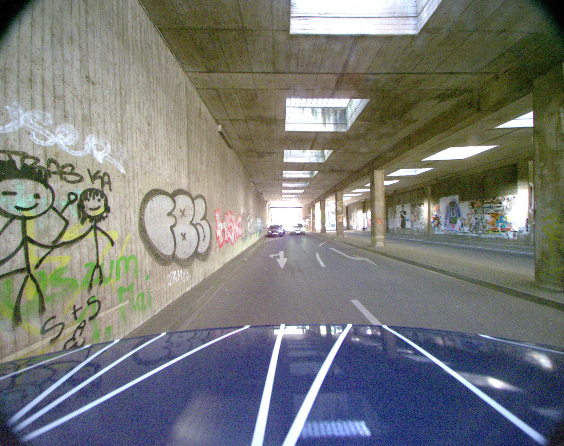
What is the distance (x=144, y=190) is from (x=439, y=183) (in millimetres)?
20305

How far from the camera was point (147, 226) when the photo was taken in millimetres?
3144

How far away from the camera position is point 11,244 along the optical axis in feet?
5.16

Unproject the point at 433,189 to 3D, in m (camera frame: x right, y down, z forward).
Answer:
(13.19, -3.12, 17.40)

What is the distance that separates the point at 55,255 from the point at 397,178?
17955 millimetres

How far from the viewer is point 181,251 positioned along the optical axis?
4.20 metres

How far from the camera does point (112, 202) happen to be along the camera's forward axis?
2.52 m

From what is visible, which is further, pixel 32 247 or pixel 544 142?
pixel 544 142

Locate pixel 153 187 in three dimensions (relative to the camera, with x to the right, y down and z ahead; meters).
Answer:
(-2.18, -0.63, 3.32)

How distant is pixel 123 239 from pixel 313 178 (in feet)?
44.0

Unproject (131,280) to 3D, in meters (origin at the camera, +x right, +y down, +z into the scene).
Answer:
(-2.15, 0.78, 2.80)

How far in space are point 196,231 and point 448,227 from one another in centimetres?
1893

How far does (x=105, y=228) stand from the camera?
7.92 ft

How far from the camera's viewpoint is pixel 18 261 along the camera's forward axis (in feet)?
5.29

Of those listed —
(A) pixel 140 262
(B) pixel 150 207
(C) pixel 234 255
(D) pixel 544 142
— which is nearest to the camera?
(A) pixel 140 262

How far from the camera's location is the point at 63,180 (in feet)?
6.41

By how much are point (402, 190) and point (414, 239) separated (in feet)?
22.5

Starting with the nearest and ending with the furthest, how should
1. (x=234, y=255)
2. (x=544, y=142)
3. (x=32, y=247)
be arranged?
(x=32, y=247), (x=544, y=142), (x=234, y=255)

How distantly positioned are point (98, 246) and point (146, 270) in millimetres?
932

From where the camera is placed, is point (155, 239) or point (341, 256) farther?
point (341, 256)

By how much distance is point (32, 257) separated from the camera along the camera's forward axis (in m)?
1.70

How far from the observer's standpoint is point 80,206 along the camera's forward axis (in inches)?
83.3

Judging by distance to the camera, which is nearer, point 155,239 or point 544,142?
point 155,239
